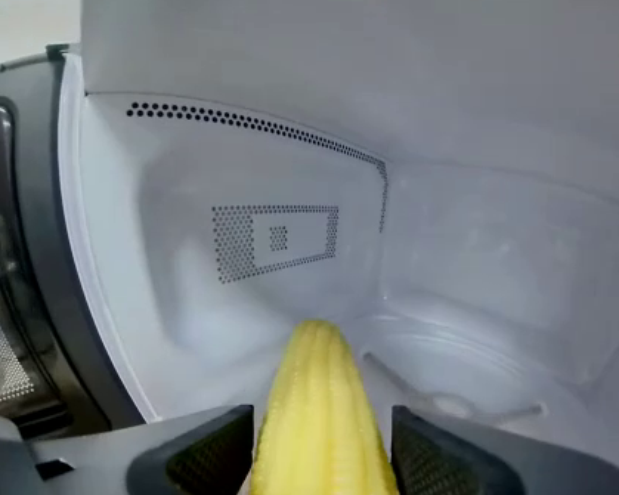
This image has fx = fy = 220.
Q1. In this picture, how far from the camera is the point at (178, 445) in metres? Number only.
A1. 0.042

Q2. More than 0.04 meters between the camera and the point at (189, 138)?
A2. yes

Q3. What's the camera depth reading for the point at (152, 458) in metres? Number only.
A3. 0.034

Q4. Say which is nearer to the lens: the point at (188, 235) or the point at (178, 120).
A4. point at (178, 120)

Q5. what is distance of the point at (175, 132) to the camera
[metres] Number only.
A5. 0.093

Q6. Camera-to-point at (163, 204) range in metres? Number only.
A6. 0.099

Q7. Not the pixel distance, the real one: how far is the point at (163, 204) from the point at (178, 120) in metres? Number only.
A7. 0.040

